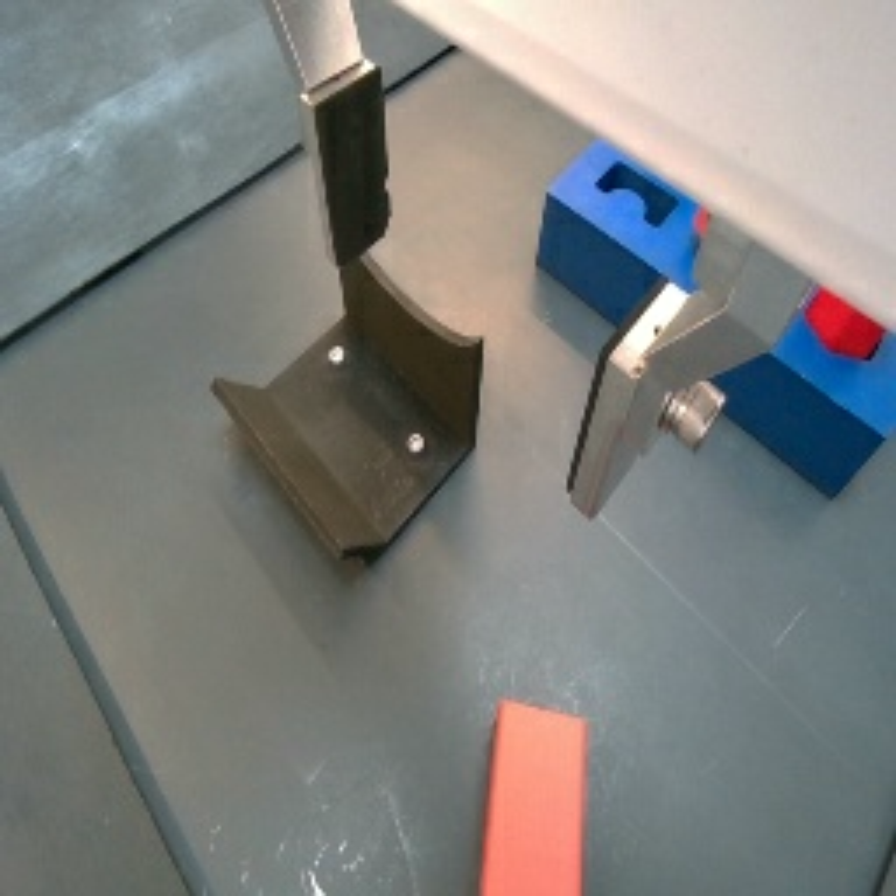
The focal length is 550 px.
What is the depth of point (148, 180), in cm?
41.5
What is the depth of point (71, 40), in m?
0.39
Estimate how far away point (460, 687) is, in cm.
28.3
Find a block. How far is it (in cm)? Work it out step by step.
Position in the image: (540, 757)
Endpoints: (491, 797), (585, 801)
Span in pixels = sqrt((585 - 491)^2 + (801 - 797)^2) = 94 px
True span ≈ 4.1 cm
Depth = focal length * true span / span in pixels = 550 * 4.1 / 94 = 24.0 cm
